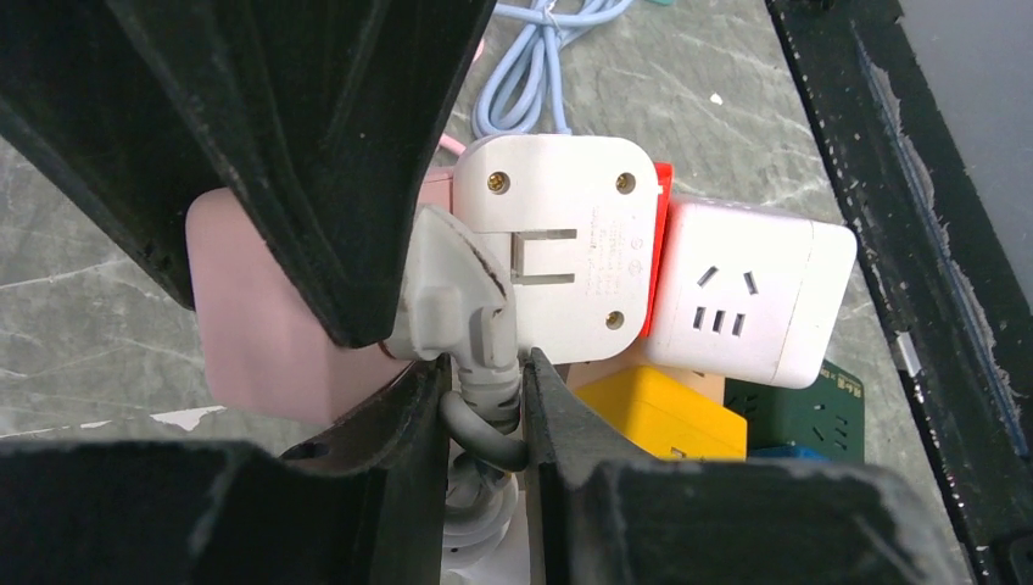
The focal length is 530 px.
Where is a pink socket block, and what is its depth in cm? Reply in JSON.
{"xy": [282, 374], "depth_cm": 8.9}
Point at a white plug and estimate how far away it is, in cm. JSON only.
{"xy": [758, 262], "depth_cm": 15.6}
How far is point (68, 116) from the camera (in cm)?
7.2
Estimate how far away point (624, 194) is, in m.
0.14
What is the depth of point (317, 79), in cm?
6.2
